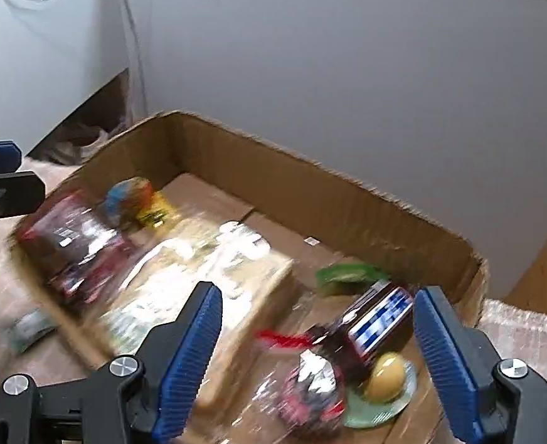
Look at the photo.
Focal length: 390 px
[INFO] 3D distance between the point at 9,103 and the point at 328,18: 532 mm
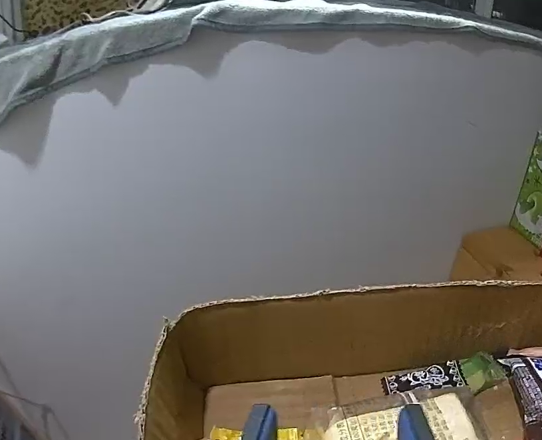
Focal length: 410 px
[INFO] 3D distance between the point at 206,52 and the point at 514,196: 686 mm
